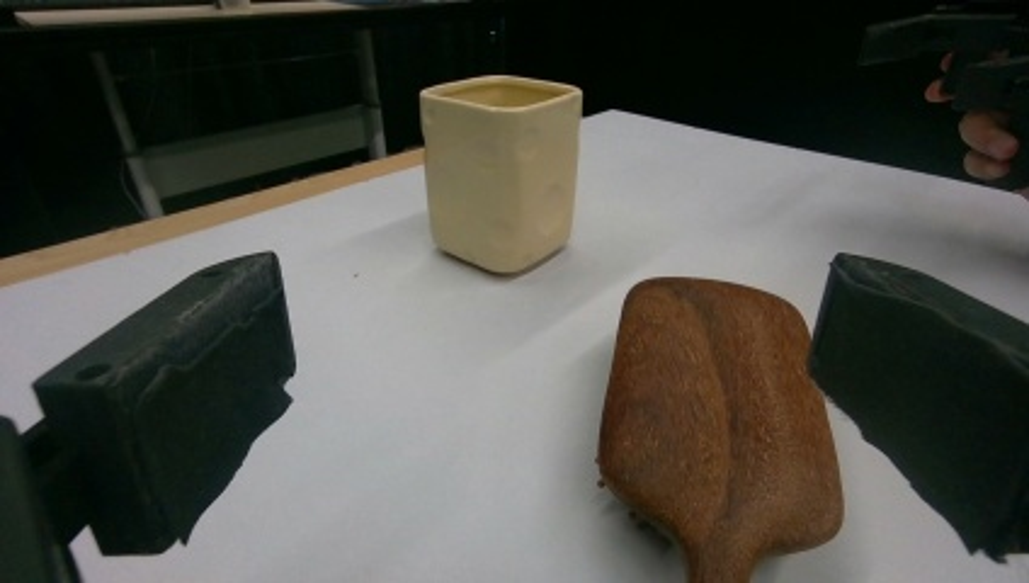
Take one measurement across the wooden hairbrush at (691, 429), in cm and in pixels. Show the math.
Real size ≈ 8.2 cm
Endpoints: (600, 429), (831, 429)
Apparent size = 831 - 600 = 231 px
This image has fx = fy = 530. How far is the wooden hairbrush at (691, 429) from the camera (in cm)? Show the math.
Depth = focal length · real size / apparent size = 530 · 8.2 / 231 = 18.8 cm
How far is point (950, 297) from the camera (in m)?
0.073
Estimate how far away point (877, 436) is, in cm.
7.9
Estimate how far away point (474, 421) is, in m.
0.238
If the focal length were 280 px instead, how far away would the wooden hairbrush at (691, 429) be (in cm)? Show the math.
Depth = focal length · real size / apparent size = 280 · 8.2 / 231 = 9.9 cm
